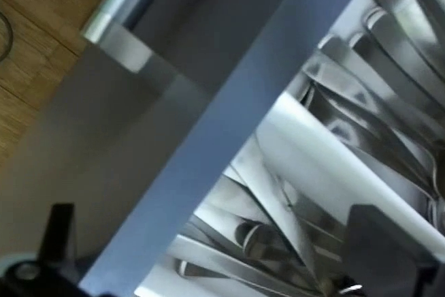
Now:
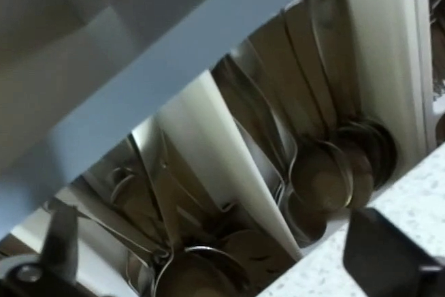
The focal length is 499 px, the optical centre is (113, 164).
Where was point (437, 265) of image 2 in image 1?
on the gripper
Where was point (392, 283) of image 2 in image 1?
on the gripper
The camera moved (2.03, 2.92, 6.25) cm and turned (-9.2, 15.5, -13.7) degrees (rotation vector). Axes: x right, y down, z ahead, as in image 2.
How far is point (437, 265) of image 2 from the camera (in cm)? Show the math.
Same point in image 1: it moves with the camera, so can't triangulate
Estimated depth ≈ 11.9 cm
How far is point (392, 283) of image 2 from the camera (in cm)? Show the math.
Same point in image 1: it moves with the camera, so can't triangulate
Estimated depth ≈ 13.2 cm
